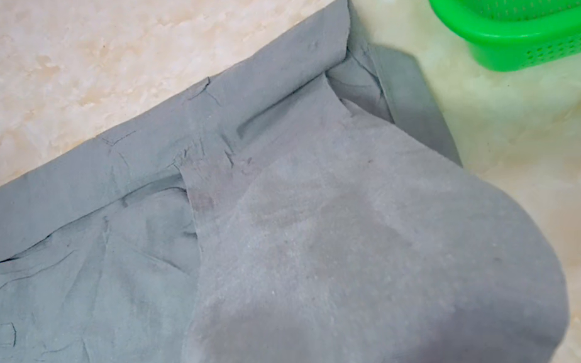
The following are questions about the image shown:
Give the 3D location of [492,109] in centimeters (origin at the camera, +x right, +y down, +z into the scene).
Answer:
(17.6, -5.6, 36.6)

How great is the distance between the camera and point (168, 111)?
490 millimetres

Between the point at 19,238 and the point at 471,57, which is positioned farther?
the point at 19,238

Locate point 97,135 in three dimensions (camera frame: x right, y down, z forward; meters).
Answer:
(-0.225, -0.046, 0.524)

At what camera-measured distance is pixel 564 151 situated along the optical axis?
334mm

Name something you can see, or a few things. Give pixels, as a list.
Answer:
- plain gray button-up shirt [371,293]

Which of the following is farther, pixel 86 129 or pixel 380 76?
pixel 86 129

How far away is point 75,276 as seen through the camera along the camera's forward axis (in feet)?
1.522

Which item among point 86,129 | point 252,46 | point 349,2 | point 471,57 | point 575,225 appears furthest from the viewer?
point 86,129

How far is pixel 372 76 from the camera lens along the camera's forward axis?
0.415 metres

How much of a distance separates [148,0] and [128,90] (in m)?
0.111

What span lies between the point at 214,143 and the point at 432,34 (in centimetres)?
23.4

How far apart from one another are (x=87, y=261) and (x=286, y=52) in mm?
298

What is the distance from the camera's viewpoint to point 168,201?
44.7 centimetres

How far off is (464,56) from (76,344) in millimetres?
463

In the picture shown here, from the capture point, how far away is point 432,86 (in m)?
0.394

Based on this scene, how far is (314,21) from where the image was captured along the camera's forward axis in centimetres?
45.5

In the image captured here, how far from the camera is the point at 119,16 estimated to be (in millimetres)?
571
